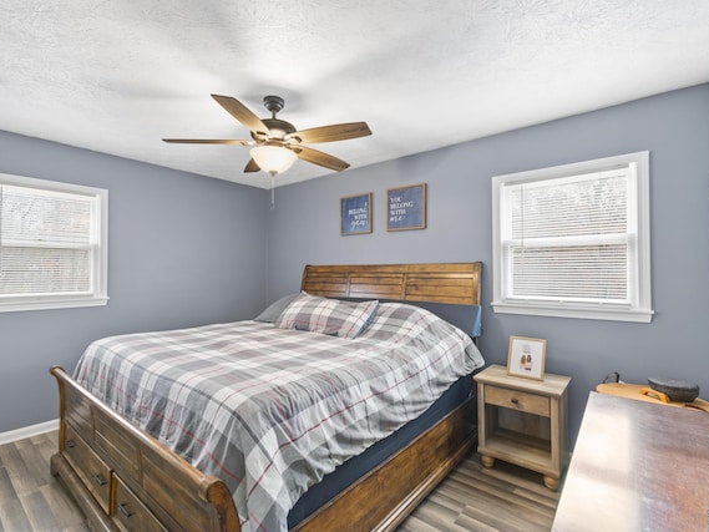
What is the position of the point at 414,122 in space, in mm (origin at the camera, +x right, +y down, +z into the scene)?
(456, -1104, 2896)

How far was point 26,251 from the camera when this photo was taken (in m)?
3.01

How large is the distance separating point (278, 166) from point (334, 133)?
440 millimetres

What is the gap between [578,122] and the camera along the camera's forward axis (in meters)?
2.77

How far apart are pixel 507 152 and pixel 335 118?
1426mm

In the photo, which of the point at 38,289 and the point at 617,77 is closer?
the point at 617,77

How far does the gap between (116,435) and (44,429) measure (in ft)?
6.72

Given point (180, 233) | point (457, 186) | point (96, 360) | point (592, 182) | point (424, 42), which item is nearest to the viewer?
point (424, 42)

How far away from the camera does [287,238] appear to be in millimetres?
4779

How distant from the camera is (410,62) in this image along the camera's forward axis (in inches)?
81.7

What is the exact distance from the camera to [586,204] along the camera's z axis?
2.75 metres

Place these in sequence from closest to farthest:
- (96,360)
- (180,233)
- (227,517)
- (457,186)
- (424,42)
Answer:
1. (227,517)
2. (424,42)
3. (96,360)
4. (457,186)
5. (180,233)

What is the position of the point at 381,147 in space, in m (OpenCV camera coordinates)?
(0.25, -1.09, 3.44)

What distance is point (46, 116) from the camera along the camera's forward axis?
2.63 metres

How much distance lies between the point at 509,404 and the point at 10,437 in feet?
12.7

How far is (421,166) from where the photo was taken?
3.60 m

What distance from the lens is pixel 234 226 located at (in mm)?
4607

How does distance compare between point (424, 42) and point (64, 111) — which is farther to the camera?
point (64, 111)

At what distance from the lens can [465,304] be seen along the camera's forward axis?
318 centimetres

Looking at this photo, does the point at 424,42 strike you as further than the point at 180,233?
No

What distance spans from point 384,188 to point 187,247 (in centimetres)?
227

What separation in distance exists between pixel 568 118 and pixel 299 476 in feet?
9.68

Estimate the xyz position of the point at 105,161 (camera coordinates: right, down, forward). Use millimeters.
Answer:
(-2375, -996, 3447)
